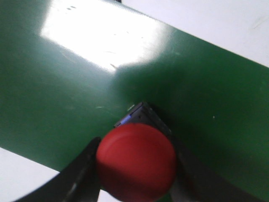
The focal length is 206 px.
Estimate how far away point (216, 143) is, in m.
0.173
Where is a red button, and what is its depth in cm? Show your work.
Position in the image: (135, 162)
Edge pixels: (96, 162), (176, 162)
Size in pixels = 176 - 96 = 80 px
Actual size ≈ 3.5 cm
Distance = focal length · actual size / size in pixels = 206 · 3.5 / 80 = 9.0 cm
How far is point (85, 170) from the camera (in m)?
0.080
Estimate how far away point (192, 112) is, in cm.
17.1
